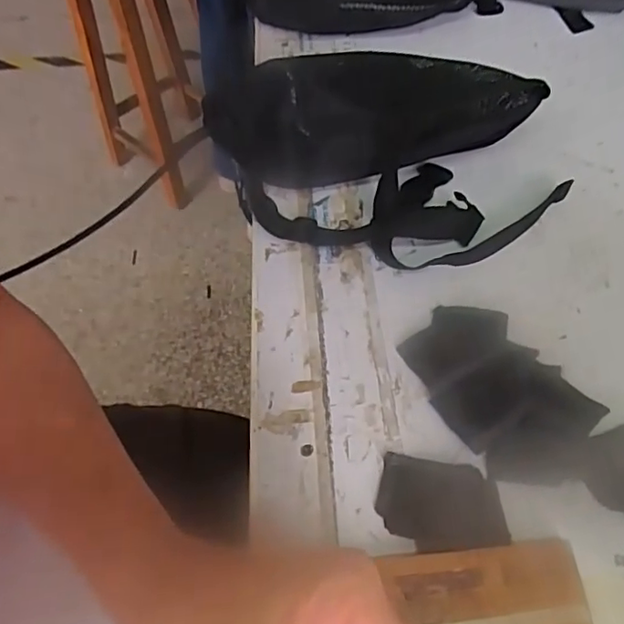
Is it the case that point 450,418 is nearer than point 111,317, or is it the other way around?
point 450,418

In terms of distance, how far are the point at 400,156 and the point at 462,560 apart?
0.311 metres

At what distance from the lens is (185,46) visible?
2080 millimetres

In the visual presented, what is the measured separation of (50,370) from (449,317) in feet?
0.869

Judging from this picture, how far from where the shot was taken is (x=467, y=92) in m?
0.435

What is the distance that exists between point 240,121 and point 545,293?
280 millimetres

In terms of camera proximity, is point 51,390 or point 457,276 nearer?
point 51,390

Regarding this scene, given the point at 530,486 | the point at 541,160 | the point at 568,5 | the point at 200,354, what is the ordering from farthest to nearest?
the point at 200,354
the point at 568,5
the point at 541,160
the point at 530,486

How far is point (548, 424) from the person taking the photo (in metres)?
0.370

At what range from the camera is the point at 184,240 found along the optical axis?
1549 mm

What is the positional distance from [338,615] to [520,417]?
0.216 m

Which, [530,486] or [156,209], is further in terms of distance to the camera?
[156,209]

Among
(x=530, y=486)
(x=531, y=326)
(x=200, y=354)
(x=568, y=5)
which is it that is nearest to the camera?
(x=530, y=486)

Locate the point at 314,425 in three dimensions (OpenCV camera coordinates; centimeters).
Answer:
(0.2, 7.5, 39.5)

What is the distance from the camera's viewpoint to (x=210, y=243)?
152.2cm

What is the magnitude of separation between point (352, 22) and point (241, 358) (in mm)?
837

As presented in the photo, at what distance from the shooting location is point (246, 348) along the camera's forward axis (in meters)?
1.330

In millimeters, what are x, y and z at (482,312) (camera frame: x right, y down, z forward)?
(127, 0, 422)

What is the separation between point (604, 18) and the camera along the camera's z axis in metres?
0.631

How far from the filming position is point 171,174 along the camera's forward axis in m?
1.538

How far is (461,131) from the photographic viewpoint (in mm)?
458

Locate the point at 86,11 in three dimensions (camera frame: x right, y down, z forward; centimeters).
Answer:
(-48.9, -65.4, 124.7)

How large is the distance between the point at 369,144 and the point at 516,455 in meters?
0.266
